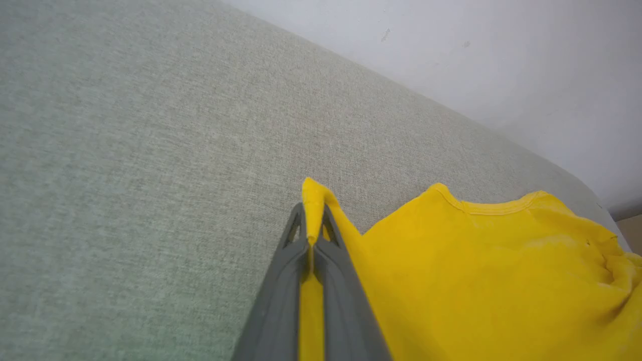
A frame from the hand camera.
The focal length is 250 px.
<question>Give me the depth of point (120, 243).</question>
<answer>10.0 cm</answer>
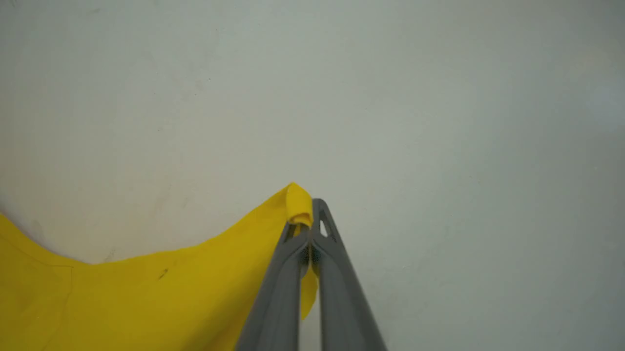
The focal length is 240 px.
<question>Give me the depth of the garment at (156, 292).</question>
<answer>17.9 cm</answer>
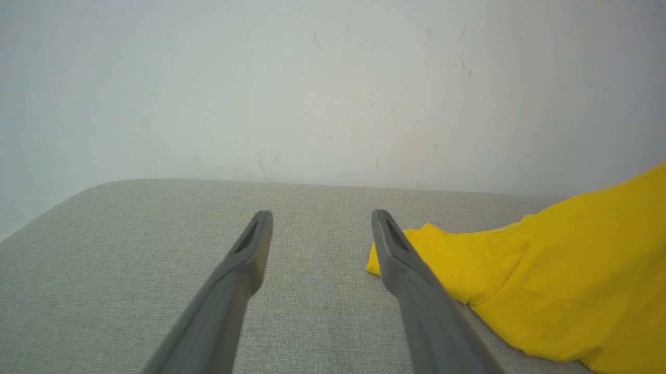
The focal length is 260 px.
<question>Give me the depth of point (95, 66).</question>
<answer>46.8 cm</answer>
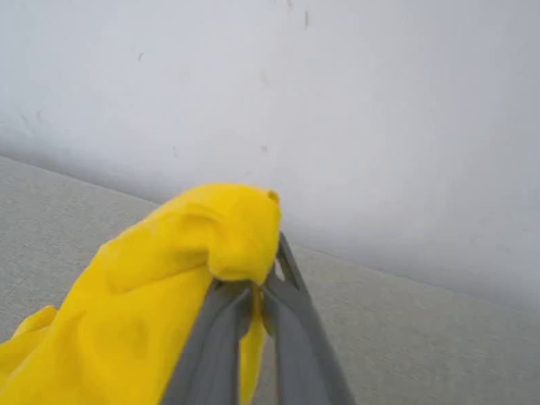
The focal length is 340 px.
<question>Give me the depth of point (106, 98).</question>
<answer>41.4 cm</answer>
